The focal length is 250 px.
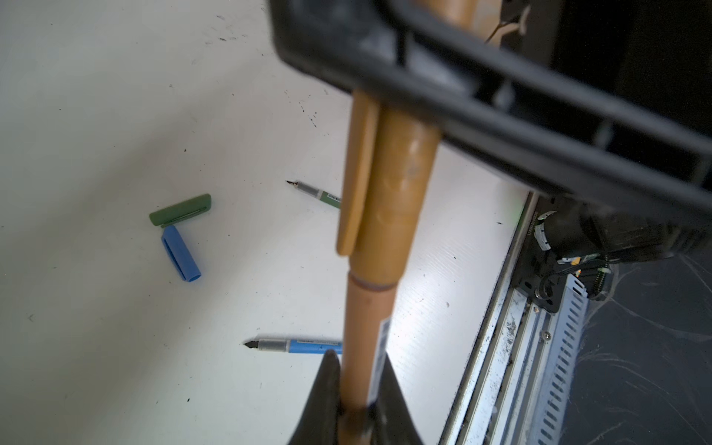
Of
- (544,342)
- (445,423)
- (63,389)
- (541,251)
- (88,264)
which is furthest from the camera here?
(541,251)

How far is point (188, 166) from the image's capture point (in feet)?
0.938

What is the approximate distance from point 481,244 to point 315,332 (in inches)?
9.69

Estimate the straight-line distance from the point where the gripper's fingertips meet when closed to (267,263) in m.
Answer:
0.206

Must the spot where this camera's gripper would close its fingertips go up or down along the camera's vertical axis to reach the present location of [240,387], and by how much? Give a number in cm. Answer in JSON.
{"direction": "down", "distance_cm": 9.9}

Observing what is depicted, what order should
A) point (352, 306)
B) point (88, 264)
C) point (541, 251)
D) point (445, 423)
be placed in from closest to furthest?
point (352, 306) → point (88, 264) → point (445, 423) → point (541, 251)

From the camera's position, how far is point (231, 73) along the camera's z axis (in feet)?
1.087

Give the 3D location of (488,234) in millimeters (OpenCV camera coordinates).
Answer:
(189, 16, 353)

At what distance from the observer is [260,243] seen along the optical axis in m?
0.280

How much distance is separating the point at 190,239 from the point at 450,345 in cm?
31.6

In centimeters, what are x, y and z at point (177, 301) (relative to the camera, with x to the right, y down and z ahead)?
(-17.8, 7.4, 24.7)

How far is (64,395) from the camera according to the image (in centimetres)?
21.1

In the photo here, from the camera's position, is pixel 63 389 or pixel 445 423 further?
pixel 445 423

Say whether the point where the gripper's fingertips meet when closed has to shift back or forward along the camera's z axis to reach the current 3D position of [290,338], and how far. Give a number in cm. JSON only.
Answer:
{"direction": "forward", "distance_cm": 16.7}

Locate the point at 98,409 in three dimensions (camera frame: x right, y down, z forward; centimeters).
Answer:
(-22.2, 15.1, 21.3)

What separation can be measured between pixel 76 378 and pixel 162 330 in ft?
0.225

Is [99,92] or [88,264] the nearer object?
[88,264]

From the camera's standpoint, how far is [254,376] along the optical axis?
9.64 inches

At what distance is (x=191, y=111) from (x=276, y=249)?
7.61 inches

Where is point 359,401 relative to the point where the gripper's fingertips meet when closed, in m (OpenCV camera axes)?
(0.002, -0.006, -0.027)

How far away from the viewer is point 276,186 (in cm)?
30.2

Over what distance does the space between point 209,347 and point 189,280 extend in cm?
6.5

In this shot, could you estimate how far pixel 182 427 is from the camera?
22.2 centimetres

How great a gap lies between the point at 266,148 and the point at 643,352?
0.585m

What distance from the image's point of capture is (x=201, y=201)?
0.269 m

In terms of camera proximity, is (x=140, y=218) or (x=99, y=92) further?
(x=99, y=92)

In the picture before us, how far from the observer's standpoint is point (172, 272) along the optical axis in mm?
253
